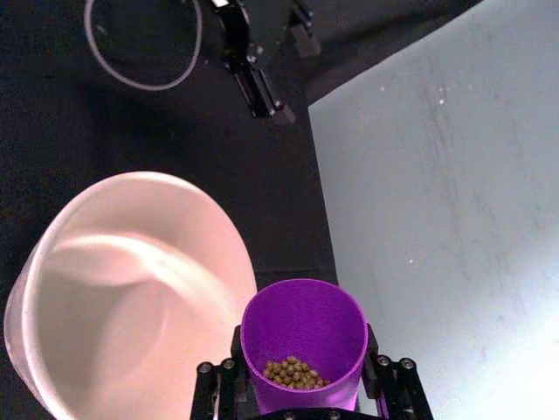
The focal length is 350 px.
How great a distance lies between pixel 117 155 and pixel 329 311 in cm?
19.1

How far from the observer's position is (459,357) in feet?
2.17

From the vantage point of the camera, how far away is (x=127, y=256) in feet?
0.74

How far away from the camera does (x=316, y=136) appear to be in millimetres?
904

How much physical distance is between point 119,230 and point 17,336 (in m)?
0.09

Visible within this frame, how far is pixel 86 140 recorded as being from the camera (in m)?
0.23

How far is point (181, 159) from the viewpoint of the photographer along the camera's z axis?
30.9cm

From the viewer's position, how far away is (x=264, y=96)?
0.860 feet

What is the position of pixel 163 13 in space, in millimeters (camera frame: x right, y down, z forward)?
(-114, -195, 338)

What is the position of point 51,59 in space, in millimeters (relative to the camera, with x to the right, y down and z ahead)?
(-152, -102, 229)

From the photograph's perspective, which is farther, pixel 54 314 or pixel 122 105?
pixel 122 105

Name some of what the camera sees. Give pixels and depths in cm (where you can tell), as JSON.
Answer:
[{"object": "cup", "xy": [305, 326], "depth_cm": 17.0}, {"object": "bowl", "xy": [52, 263]}]

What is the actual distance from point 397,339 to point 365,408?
0.575 ft

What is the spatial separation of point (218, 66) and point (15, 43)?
0.22 meters

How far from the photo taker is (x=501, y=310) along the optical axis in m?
0.63

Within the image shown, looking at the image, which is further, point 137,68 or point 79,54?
point 137,68

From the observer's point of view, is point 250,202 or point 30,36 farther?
point 250,202

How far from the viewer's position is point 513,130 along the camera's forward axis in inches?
25.88
